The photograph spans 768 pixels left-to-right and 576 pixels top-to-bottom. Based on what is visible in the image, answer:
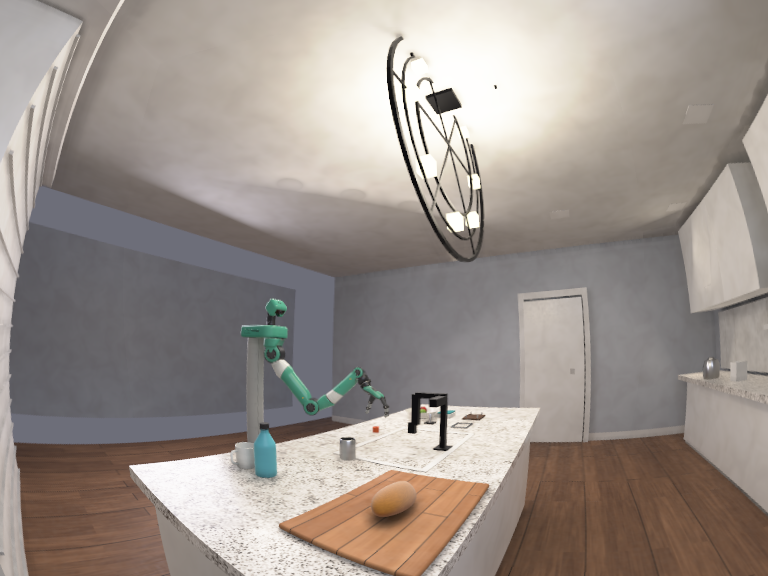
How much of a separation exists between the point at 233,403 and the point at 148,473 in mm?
6228

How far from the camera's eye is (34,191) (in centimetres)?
140.6

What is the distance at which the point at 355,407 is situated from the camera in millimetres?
6157

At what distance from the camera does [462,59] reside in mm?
1523

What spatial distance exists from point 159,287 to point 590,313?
734.1 cm

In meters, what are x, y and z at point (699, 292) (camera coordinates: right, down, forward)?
(3.884, 0.055, 2.780)

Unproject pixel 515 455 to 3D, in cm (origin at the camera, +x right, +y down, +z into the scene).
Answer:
(62.7, 79.8, 136.1)

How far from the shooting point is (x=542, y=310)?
15.105 feet

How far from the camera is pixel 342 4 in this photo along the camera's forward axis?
1.174 m

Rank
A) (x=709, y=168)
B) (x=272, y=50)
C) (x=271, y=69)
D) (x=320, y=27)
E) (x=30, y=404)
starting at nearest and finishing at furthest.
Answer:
(x=320, y=27) → (x=272, y=50) → (x=271, y=69) → (x=709, y=168) → (x=30, y=404)

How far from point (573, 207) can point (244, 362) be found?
6.795 meters

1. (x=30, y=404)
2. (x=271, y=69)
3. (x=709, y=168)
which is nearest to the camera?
(x=271, y=69)

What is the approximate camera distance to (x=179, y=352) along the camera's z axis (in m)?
5.450

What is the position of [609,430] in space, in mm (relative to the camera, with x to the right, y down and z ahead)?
(3330, 2105, 3805)

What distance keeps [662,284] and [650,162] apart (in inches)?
101.52

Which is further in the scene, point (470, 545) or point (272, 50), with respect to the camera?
point (272, 50)

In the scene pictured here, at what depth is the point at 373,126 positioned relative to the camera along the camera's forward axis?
2186 millimetres

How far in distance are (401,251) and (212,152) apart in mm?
3314

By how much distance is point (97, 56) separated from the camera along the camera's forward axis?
109.8cm

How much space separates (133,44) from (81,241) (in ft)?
15.122

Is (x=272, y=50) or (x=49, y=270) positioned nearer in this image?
(x=272, y=50)

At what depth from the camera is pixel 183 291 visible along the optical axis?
567.0 centimetres

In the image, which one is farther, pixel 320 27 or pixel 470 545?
pixel 320 27
